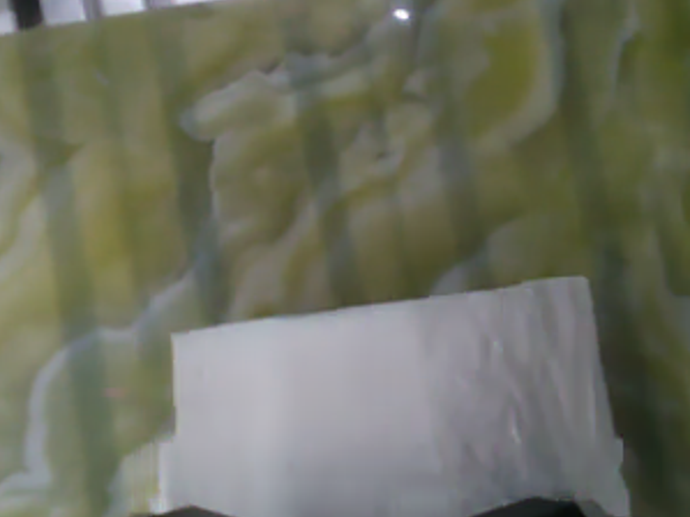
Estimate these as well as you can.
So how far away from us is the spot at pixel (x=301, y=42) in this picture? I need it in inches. 12.5
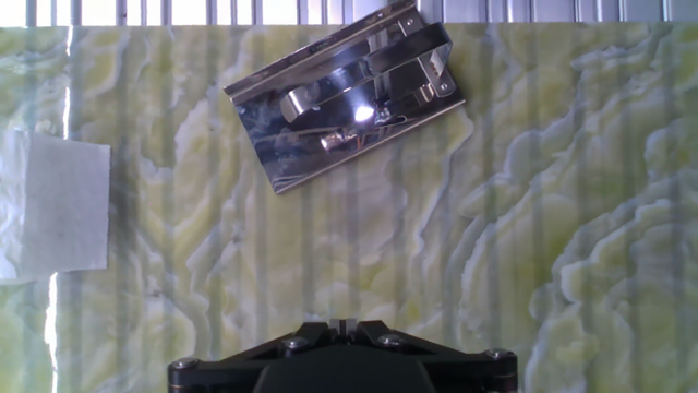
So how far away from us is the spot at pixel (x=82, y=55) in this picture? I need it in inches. 17.0
